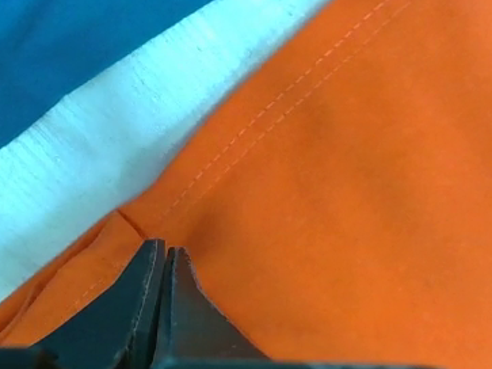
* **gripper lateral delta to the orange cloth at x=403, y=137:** Right 8 centimetres
